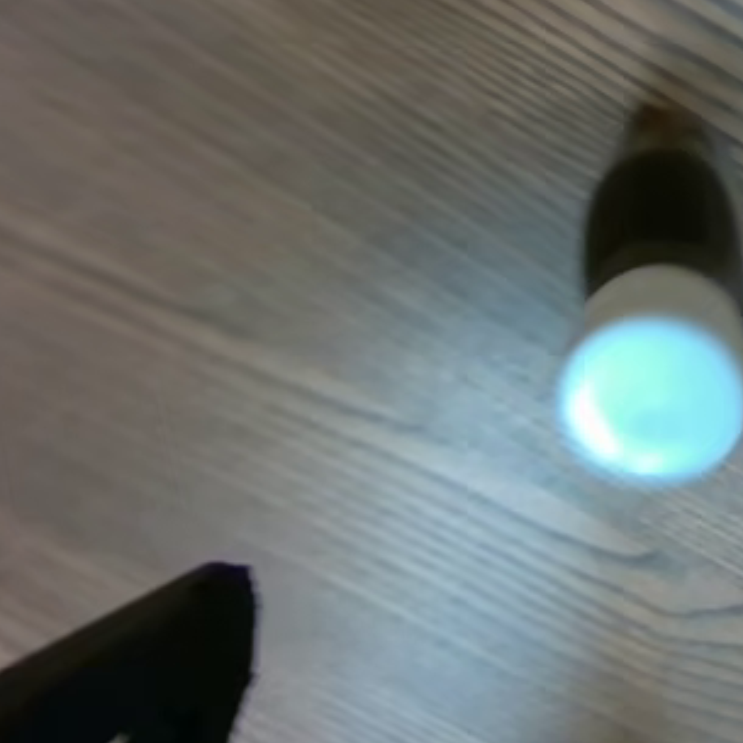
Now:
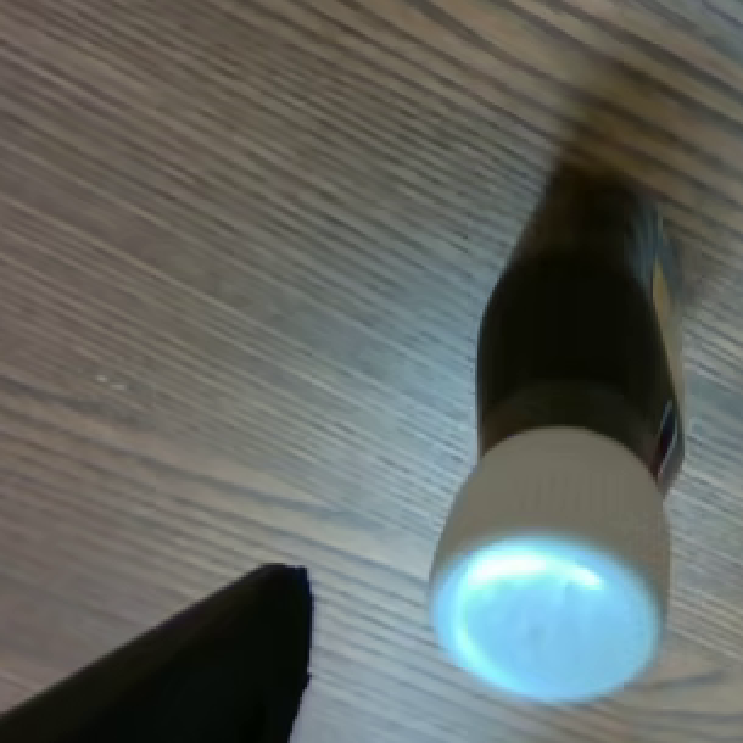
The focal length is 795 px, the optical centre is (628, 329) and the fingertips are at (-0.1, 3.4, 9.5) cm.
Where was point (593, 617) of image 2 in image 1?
[690, 389]
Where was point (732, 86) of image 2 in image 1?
out of view
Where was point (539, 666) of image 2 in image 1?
[645, 431]
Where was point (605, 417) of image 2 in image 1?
[695, 259]
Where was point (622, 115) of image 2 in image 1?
[701, 64]
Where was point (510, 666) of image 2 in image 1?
[621, 431]
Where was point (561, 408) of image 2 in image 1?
[667, 249]
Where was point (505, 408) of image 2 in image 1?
[612, 259]
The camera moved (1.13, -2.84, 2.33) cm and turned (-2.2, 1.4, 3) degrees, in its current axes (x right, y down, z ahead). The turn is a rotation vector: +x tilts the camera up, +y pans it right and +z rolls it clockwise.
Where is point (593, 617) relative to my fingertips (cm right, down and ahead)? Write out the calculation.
Same point in image 1: (690, 389)
Lens distortion: small
Corrected for the turn = (690, 389) rotated by (2.2, -1.4, -3) degrees = (673, 356)
Parallax in y = 356 - 617 = -261 px
Pixels from centre = 356 - 329 = 27 px
Depth = (focal length · move down - pixels from centre · move ahead) / parallax = (795 · (-2.84) - 27 · 2.33) / (-261) = (-2257.8 - 62.91) / (-261) = -2320.71 / (-261) = 8.9 cm
Right of the camera = (x - centre x) · depth / focal length = (593 - 628) · 8.9 / 795 = -0.4 cm
Down from the camera = (y - centre y) · depth / focal length = (617 - 329) · 8.9 / 795 = 3.2 cm
From the fingertips = (right, down, depth) - fingertips = (-0.4, 3.2, 8.9) - (-0.1, 3.4, 9.5) = (-0.3, -0.2, -0.6) cm
Is that point where the fingertips would close? yes
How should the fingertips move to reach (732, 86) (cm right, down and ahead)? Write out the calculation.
Same point in image 1: out of view, so can't triangulate
Depth ≈ 17.2 cm
Right of the camera = (x - centre x) · depth / focal length = (732 - 628) · 17.2 / 795 = 2.3 cm
Down from the camera = (y - centre y) · depth / focal length = (86 - 329) · 17.2 / 795 = -5.3 cm
From the fingertips = (right, down, depth) - fingertips = (2.3, -5.3, 17.2) - (-0.1, 3.4, 9.5) = (2.4, -8.7, 7.7) cm
Is that point where the fingertips would close? no
